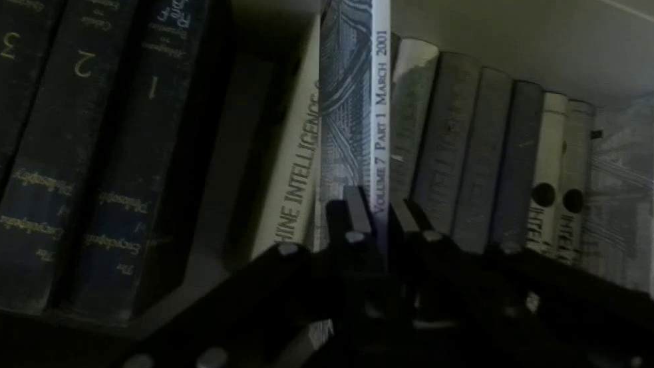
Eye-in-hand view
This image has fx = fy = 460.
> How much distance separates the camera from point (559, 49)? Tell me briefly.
About 39 cm from the camera.
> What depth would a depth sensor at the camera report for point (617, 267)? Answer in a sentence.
It's roughly 43 cm from the lens.
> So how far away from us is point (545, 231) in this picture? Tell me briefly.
About 45 cm.
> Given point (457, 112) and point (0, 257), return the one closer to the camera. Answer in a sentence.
Point (0, 257) is closer to the camera.
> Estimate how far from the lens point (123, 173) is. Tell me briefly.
Somewhere near 29 cm.
